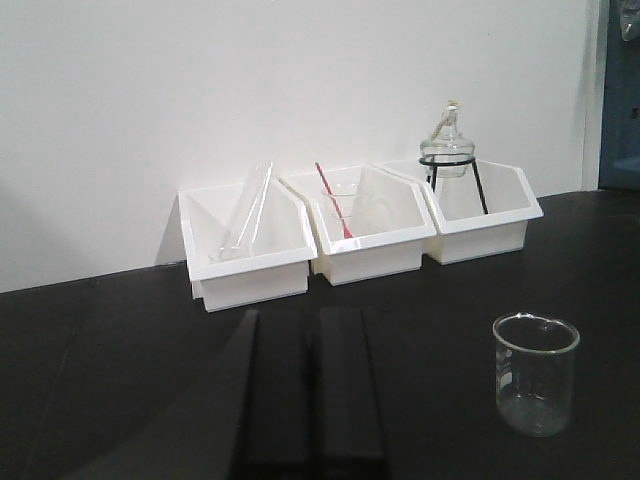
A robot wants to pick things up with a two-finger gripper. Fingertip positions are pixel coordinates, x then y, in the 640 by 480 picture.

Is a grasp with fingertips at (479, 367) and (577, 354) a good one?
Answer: Yes

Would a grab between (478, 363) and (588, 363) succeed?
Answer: Yes

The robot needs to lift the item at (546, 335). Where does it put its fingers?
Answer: [[476, 356], [594, 374]]

